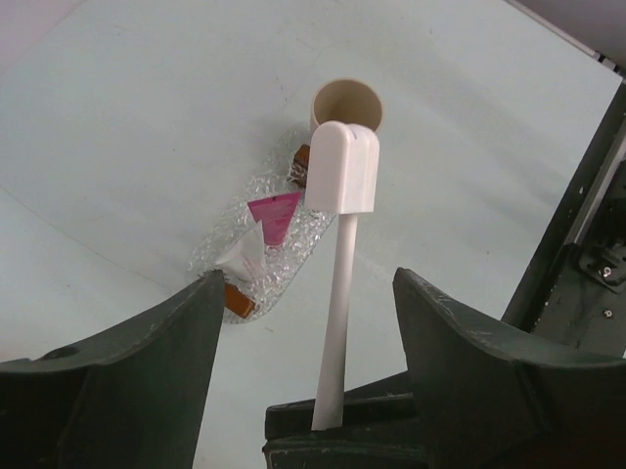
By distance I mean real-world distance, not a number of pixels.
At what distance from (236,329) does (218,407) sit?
0.09 meters

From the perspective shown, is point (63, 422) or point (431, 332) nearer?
point (63, 422)

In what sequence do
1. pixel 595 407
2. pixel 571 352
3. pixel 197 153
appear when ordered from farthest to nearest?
pixel 197 153 > pixel 571 352 > pixel 595 407

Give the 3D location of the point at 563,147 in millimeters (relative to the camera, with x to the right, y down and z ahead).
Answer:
(367, -134, 561)

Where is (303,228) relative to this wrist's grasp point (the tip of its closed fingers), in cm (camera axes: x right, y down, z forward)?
(-1.4, -3.0, 32.7)

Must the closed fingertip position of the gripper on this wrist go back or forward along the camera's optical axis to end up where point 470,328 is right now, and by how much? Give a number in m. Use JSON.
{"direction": "back", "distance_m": 0.052}

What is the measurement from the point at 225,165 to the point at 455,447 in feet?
1.45

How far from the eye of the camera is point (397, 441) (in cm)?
12.4

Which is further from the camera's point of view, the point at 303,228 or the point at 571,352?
the point at 303,228

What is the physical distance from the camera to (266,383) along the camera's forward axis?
0.43m

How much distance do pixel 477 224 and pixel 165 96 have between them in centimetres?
45.0

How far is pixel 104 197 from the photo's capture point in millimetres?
461

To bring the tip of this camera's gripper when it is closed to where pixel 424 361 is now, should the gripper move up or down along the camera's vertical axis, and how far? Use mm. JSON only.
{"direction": "down", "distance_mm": 24}

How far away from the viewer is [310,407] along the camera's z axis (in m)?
0.14

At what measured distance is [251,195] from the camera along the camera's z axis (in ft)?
1.59

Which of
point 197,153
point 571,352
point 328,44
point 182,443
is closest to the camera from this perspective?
point 571,352

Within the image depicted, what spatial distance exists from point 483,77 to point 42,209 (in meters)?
0.63

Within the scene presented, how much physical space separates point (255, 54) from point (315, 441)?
0.53m

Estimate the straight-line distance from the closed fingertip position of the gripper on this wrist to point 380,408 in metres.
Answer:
0.05

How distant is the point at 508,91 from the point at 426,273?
317 mm

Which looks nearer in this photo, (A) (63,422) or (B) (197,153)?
(A) (63,422)

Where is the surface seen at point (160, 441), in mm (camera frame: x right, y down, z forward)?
(-42, 54, 101)

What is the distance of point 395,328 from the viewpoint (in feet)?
1.51

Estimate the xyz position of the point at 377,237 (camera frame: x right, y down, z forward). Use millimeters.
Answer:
(77, 0, 488)

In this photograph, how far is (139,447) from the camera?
90 mm

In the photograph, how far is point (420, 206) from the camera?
1.664 ft

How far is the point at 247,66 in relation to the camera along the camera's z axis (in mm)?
531
